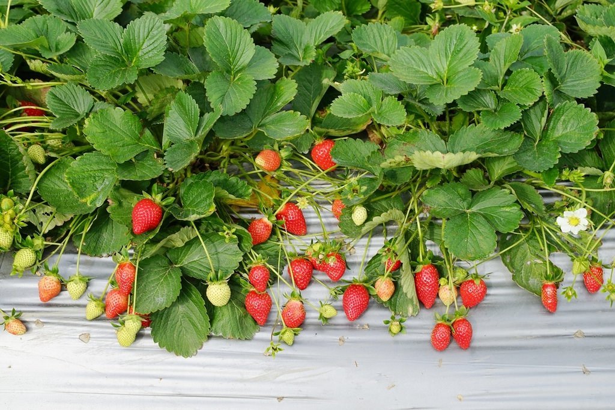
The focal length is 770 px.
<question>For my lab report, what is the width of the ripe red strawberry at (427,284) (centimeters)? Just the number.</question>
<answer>2.5</answer>
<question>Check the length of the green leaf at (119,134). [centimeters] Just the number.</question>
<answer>7.9</answer>
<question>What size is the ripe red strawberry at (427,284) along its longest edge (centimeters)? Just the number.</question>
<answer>4.4</answer>
